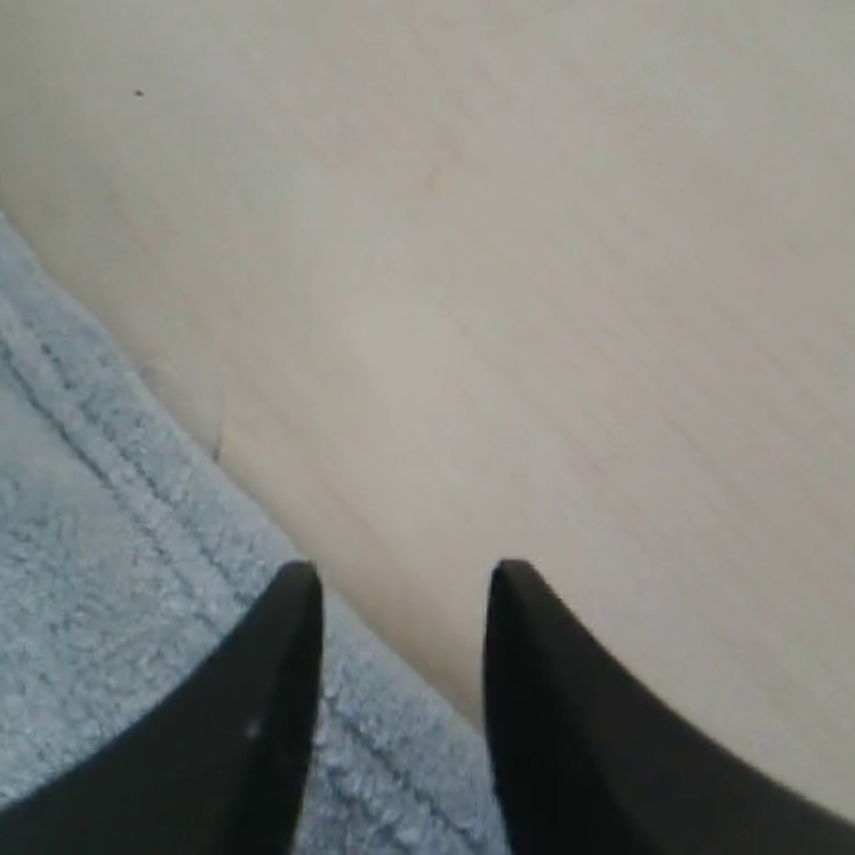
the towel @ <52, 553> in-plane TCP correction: 5.4 centimeters left; 0.2 centimeters up
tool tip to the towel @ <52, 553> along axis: 1.6 centimeters
